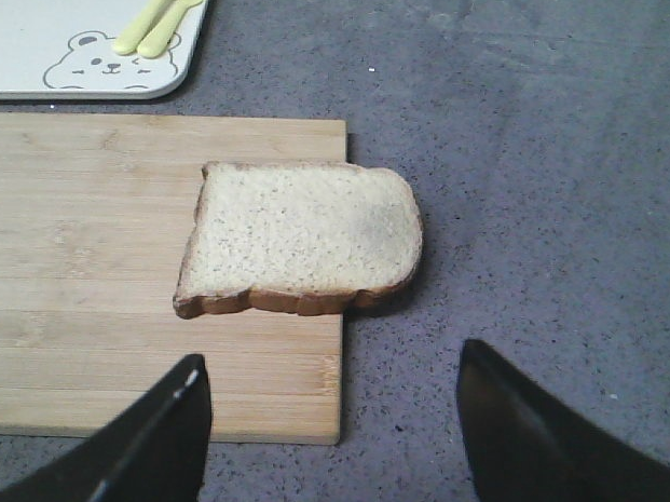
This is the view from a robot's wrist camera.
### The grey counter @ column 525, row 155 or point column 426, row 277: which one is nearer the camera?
point column 426, row 277

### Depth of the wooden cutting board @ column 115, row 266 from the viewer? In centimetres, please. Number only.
31.9

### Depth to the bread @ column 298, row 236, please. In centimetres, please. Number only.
31.1

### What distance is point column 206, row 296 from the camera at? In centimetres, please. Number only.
28.7

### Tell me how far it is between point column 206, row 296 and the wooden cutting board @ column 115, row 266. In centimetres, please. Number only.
7.2

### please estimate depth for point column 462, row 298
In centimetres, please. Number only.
32.3

